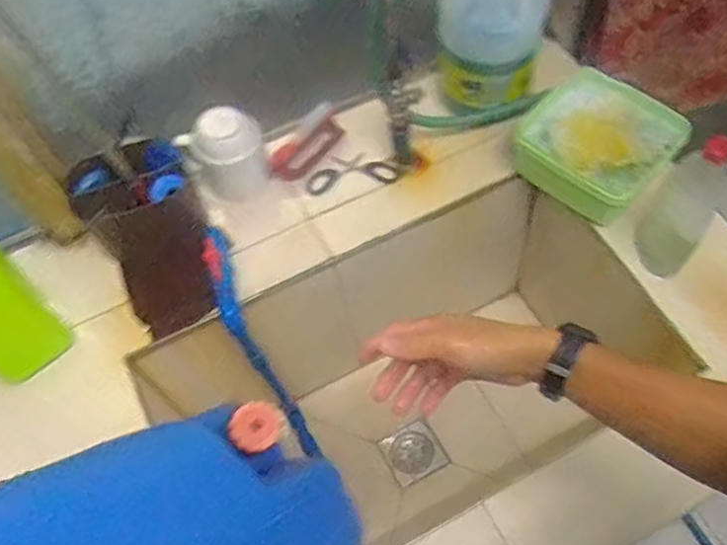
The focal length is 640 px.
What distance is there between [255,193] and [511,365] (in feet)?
1.862

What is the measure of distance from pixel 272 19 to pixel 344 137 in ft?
0.627

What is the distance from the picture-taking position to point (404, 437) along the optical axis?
1153 mm

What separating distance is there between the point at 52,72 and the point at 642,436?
744 millimetres

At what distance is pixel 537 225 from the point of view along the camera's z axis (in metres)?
1.054

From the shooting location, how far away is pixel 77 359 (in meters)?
0.857

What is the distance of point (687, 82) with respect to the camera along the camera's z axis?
1.512 meters

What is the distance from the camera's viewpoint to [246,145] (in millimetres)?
935

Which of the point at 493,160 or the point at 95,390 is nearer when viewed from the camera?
the point at 95,390

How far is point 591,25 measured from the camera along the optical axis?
3.943 ft

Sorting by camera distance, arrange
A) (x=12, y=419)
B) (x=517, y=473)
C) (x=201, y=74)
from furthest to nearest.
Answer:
(x=517, y=473) → (x=201, y=74) → (x=12, y=419)

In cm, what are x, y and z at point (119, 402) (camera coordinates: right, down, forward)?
(-31.7, 17.2, 84.3)

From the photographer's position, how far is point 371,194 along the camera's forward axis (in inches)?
38.83

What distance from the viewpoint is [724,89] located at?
1.571 meters

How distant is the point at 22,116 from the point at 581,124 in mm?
731

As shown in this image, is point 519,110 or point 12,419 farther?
point 519,110

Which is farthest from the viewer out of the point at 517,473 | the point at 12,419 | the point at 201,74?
the point at 517,473

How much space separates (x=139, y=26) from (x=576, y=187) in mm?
592

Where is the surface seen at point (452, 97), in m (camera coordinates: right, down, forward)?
(0.139, -0.263, 1.001)

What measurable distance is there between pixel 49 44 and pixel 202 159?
0.228 metres

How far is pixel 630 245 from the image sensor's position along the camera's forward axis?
2.860ft

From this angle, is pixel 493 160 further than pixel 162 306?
Yes

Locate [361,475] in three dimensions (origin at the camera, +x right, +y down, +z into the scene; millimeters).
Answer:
(-4, 373, 1133)
